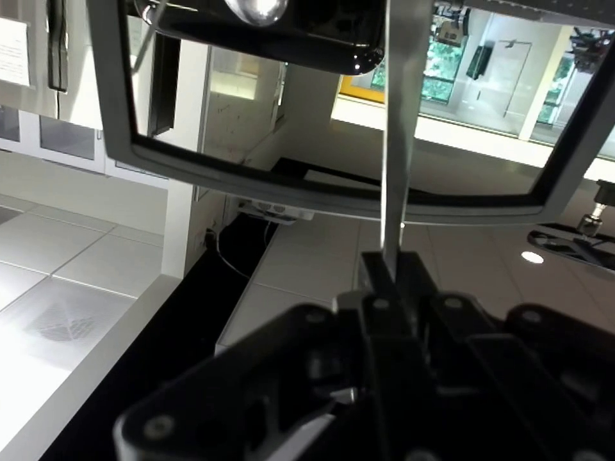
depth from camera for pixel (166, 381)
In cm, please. About 207.3 cm
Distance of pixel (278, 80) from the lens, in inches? About 163.7 in
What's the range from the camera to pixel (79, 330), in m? About 2.490 m
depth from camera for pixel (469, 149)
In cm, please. About 488.8 cm
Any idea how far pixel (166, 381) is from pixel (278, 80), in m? About 2.913 m
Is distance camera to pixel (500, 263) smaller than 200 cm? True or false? False
